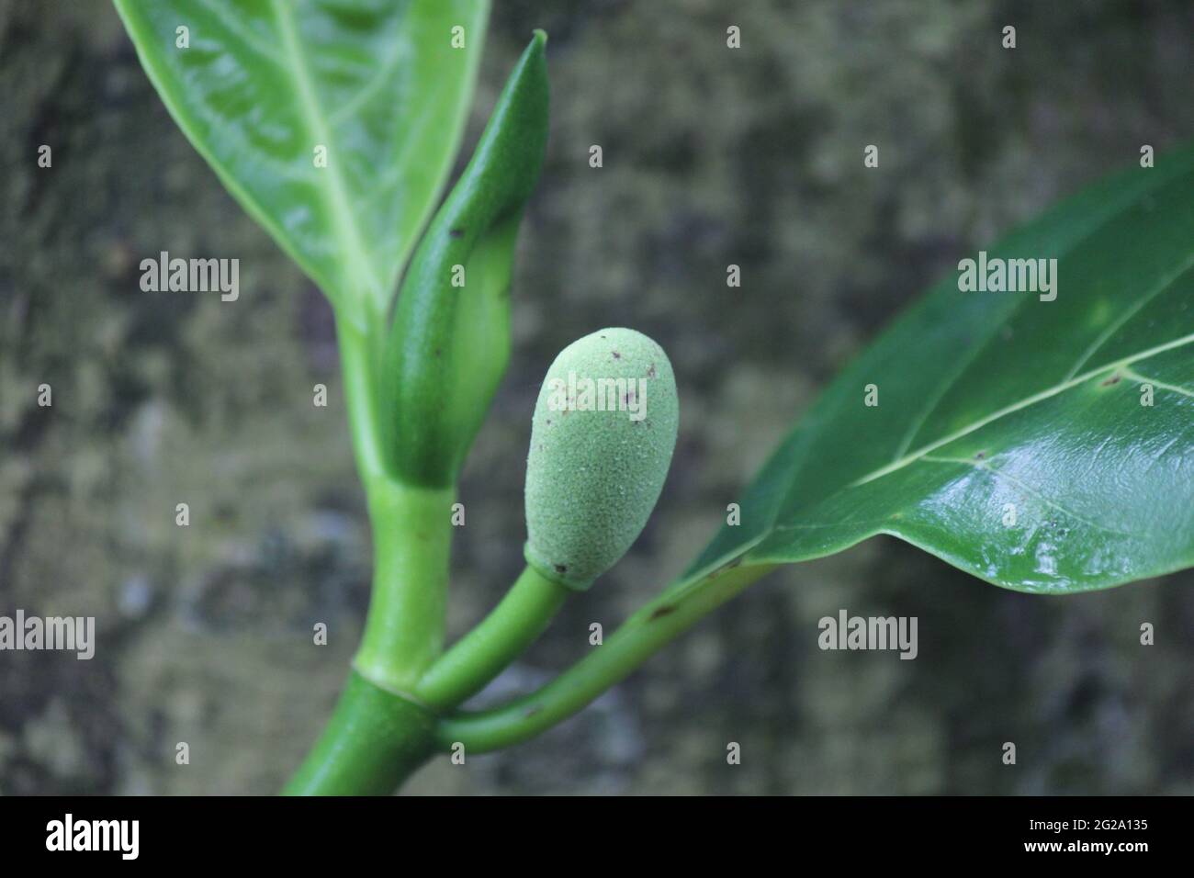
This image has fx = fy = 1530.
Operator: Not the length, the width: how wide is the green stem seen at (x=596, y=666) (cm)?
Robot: 0.5
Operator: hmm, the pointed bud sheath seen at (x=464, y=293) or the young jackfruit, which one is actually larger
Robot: pointed bud sheath
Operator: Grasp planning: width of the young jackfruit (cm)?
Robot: 1.6
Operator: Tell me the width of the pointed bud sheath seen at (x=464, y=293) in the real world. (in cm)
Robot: 1.3
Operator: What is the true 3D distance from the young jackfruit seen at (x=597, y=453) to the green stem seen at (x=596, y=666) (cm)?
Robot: 3.2
